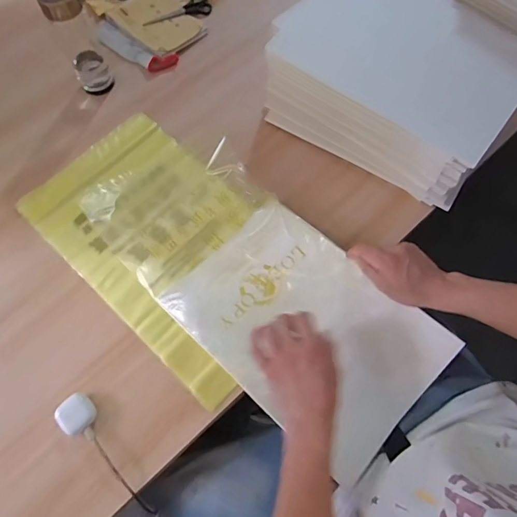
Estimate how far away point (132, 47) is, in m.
0.842
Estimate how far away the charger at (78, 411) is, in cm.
59.2
